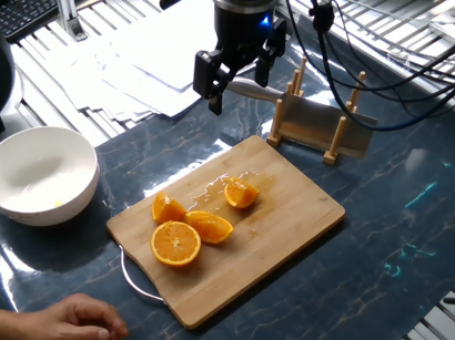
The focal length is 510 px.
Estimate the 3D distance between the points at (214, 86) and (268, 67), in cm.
10.0
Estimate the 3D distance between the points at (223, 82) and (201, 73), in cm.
3.8
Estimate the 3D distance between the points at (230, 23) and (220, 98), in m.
0.111
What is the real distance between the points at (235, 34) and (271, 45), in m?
0.124
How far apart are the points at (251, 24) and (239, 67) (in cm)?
7.1
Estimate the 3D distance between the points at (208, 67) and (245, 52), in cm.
5.8
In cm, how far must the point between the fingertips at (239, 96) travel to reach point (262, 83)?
4.3
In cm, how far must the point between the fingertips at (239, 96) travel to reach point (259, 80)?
4.4
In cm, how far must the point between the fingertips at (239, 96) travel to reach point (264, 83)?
4.4
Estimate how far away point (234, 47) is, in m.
0.657
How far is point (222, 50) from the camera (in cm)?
65.5
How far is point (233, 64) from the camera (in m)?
0.670
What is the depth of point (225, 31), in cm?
63.4
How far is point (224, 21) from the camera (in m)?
0.625
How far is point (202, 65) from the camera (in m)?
0.653
